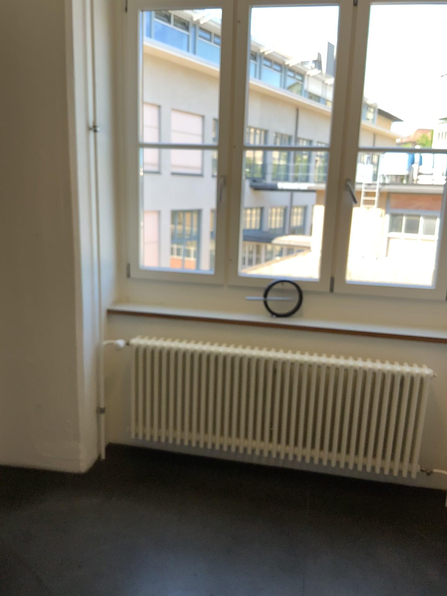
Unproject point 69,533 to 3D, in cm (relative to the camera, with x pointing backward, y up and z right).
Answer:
(-234, -113, -71)

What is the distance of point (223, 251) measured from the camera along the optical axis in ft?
9.78

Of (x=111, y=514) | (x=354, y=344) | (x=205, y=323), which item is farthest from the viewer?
(x=205, y=323)

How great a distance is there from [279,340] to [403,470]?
3.12 feet

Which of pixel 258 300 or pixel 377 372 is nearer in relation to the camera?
pixel 377 372

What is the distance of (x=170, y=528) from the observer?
7.84 ft

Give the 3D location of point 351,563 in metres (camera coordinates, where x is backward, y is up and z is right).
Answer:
(-2.21, -1.19, 0.57)

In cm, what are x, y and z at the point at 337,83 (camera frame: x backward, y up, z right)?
(-268, 111, 61)

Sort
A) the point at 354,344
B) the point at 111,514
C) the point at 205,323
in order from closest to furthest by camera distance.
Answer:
the point at 111,514 → the point at 354,344 → the point at 205,323

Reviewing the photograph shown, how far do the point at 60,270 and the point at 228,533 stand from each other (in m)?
1.54

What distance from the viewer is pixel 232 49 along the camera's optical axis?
8.95ft

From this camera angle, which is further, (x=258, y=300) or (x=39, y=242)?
(x=258, y=300)

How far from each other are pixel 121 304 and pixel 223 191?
3.13 feet

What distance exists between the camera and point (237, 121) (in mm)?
2799

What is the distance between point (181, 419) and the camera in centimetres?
288

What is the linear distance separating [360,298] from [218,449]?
1.19 metres

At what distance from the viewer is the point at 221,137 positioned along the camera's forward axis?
9.37 ft

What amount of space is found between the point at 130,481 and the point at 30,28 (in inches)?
92.6

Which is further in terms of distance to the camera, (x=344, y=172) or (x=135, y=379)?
(x=135, y=379)

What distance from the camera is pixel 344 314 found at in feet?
9.51

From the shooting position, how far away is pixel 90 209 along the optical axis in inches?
104

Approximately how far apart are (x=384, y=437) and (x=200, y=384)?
102 centimetres

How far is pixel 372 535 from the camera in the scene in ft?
7.82
